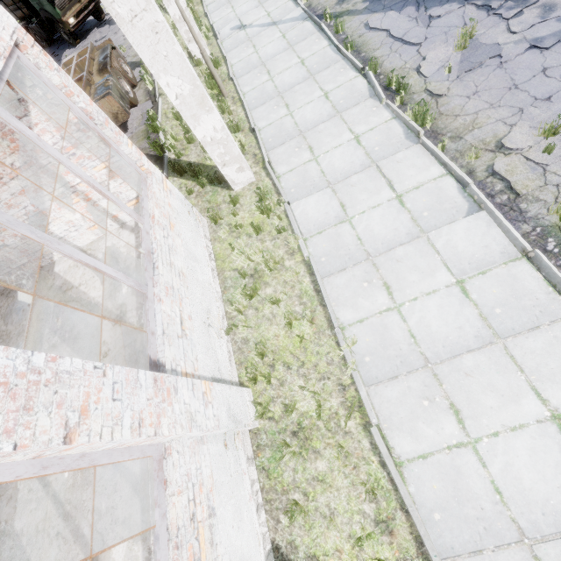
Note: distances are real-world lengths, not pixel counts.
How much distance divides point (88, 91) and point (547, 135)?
12262 millimetres

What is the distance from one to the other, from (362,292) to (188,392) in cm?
317

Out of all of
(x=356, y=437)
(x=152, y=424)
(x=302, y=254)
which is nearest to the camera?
(x=152, y=424)

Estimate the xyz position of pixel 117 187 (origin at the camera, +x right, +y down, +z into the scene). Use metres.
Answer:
(-3.07, -1.76, 5.29)

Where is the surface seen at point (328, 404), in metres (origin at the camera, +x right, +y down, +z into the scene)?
(0.74, 1.92, 4.35)

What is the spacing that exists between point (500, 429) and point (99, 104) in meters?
12.3

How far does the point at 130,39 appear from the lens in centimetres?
420

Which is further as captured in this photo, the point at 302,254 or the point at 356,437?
the point at 302,254

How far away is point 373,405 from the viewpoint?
13.6 feet

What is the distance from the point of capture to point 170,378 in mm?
3066

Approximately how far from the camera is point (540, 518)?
3.15 m

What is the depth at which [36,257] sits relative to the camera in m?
6.12

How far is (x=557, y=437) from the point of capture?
11.0ft

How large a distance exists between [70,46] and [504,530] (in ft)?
90.7

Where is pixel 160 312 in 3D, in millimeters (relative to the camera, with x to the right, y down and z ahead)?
(-1600, 428, 3750)

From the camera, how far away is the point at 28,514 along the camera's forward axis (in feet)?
13.1

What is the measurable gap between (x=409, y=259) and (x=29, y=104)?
20.3 ft

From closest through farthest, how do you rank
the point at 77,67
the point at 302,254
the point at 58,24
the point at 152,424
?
the point at 152,424 < the point at 302,254 < the point at 77,67 < the point at 58,24

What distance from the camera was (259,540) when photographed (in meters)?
3.67

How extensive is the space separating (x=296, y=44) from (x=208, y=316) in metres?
9.18

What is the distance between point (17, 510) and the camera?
160 inches

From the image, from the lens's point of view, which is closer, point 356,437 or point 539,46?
point 356,437

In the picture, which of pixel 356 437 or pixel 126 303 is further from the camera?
pixel 126 303
